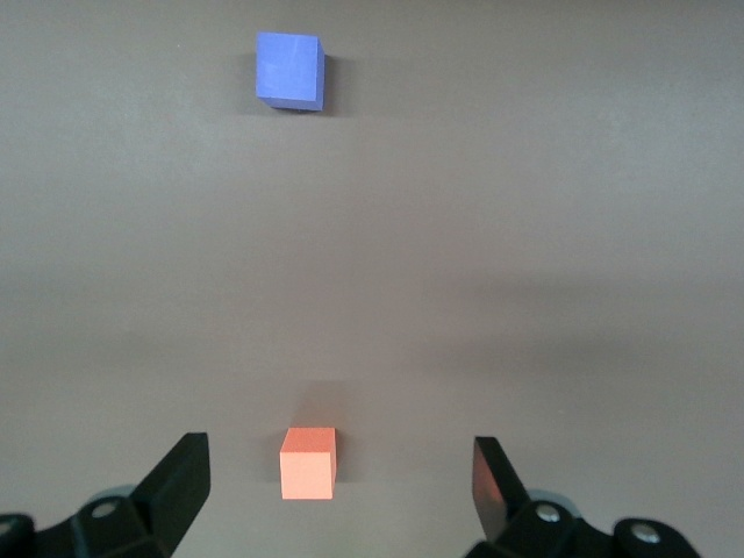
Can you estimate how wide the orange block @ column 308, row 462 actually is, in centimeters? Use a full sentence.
The span of the orange block @ column 308, row 462 from edge to edge is 6.7 centimeters.
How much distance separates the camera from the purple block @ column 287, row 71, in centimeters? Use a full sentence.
Along the camera's viewing axis, the purple block @ column 287, row 71 is 44.1 centimeters out.
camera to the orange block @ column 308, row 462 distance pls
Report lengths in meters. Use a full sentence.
The distance from the camera to the orange block @ column 308, row 462 is 0.532 meters.
